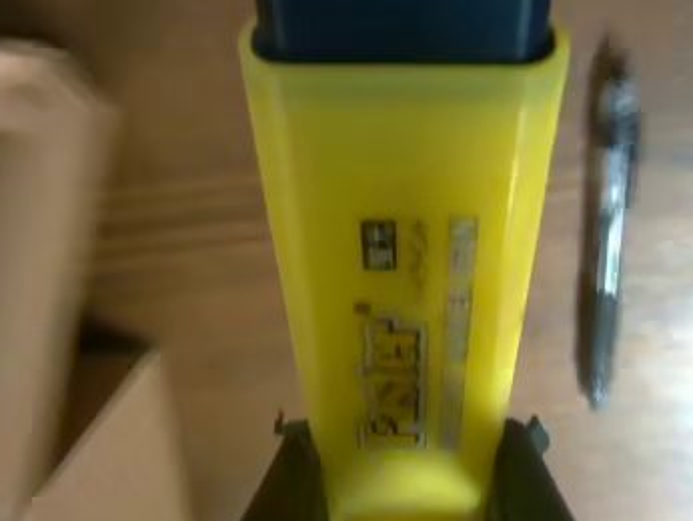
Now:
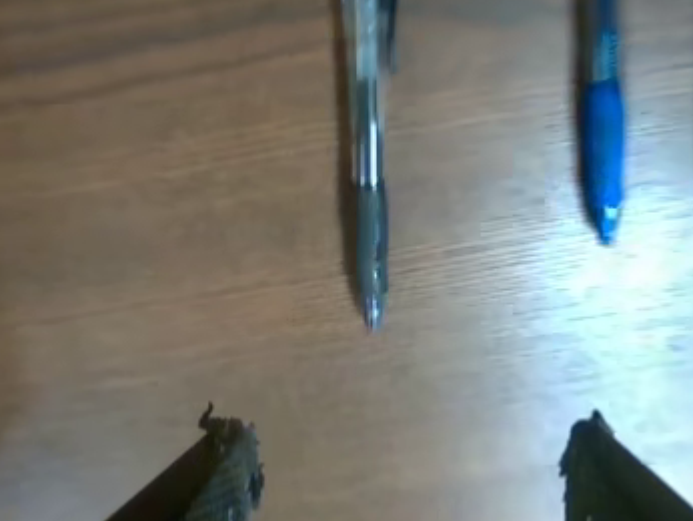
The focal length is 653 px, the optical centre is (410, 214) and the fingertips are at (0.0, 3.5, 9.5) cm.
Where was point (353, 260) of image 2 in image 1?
[585, 352]
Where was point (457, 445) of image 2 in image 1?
[655, 516]
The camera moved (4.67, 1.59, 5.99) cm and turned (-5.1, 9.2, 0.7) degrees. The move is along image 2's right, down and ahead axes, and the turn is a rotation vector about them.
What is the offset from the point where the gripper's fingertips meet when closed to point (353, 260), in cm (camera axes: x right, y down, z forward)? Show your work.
Match in image 1: (585, 352)
Lens distortion: small
Without the rotation = (585, 352) rotated by (5.1, -9.2, -0.7) degrees = (476, 288)
Disparity in x = 476 - 353 = 123 px
Pixels from centre = 476 - 410 = 66 px
Depth = (focal length × move right - pixels from centre × move ahead) / disparity = (653 × 4.67 - 66 × 5.99) / 123 = (3049.51 - 395.34) / 123 = 2654.17 / 123 = 21.6 cm
Right of the camera = (x - centre x) × depth / focal length = (353 - 410) × 21.6 / 653 = -1.9 cm
Down from the camera = (y - centre y) × depth / focal length = (260 - 214) × 21.6 / 653 = 1.5 cm
Offset = (right, down, depth) - fingertips = (-1.9, 1.5, 21.6) - (0.0, 3.5, 9.5) = (-1.9, -2.0, 12.1) cm
Would closing now pinch that exact spot? no
